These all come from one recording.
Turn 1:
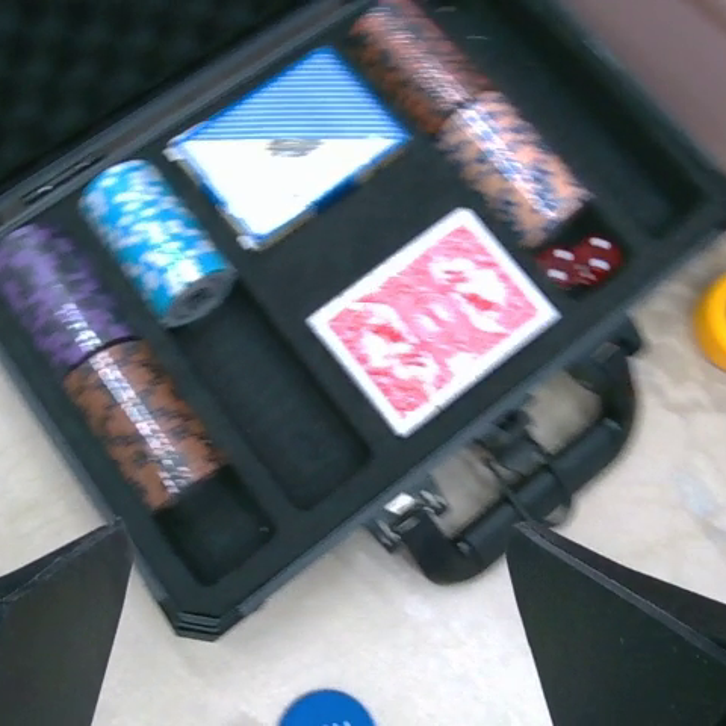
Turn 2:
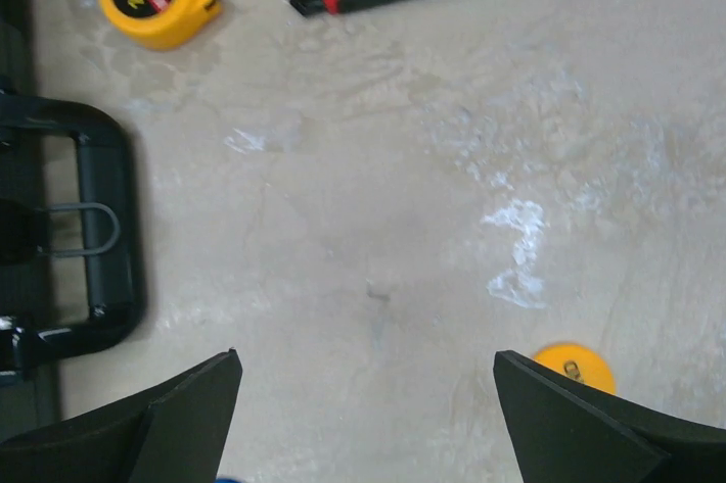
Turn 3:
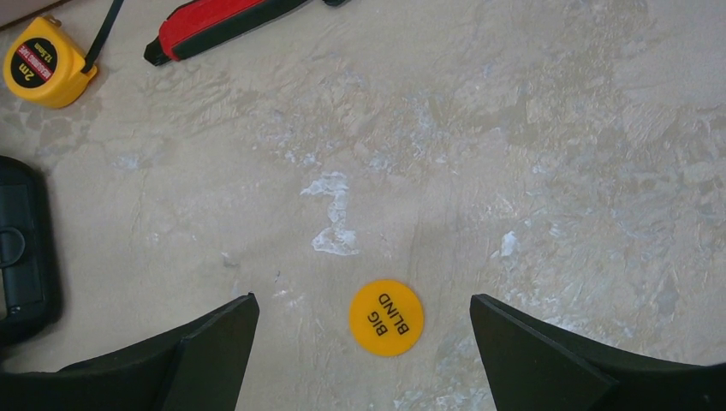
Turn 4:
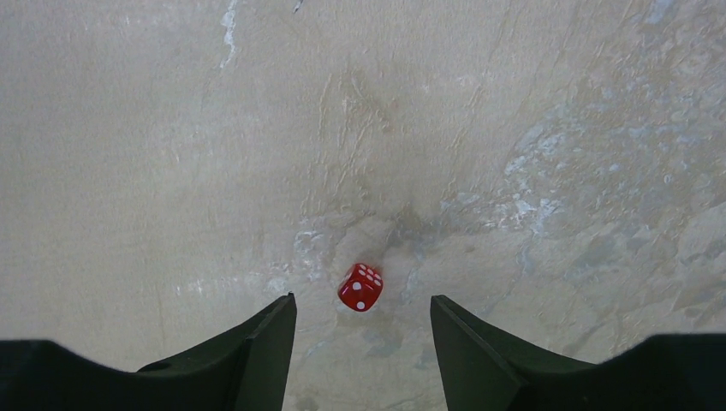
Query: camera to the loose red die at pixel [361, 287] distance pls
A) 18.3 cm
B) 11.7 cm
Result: A) 18.3 cm
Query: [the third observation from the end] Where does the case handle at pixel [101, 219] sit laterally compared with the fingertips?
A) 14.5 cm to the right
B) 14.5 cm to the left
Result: B) 14.5 cm to the left
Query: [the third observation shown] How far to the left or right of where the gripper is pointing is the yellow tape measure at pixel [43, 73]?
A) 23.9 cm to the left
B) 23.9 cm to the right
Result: A) 23.9 cm to the left
